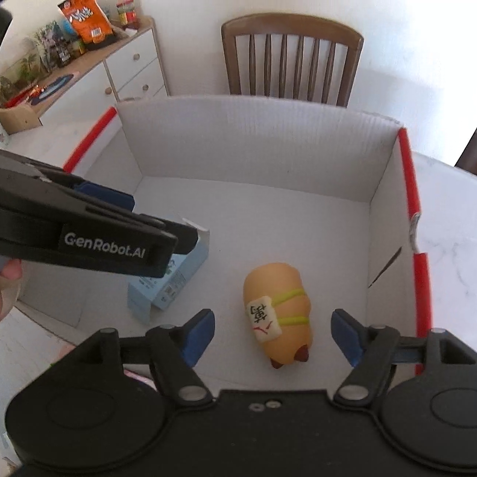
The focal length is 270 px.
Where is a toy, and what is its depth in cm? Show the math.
Pixel: (280, 312)
Edges: (267, 264), (292, 363)
Size in the image = sqrt((292 - 267)**2 + (363 - 264)**2) = 102 px
Real size ~ 7.6 cm
Distance from the camera = focal length * real size / size in the image = 270 * 7.6 / 102 = 20.1 cm
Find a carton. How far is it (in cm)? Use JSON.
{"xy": [170, 283], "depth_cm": 21.6}
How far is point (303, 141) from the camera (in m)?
0.234
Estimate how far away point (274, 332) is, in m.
0.181
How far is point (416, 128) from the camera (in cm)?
93.3
